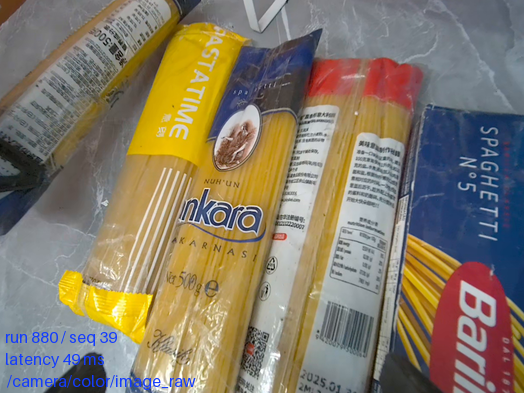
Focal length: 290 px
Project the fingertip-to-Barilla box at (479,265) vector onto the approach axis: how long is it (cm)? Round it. 5
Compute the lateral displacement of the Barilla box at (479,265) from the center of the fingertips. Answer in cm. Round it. right: 12
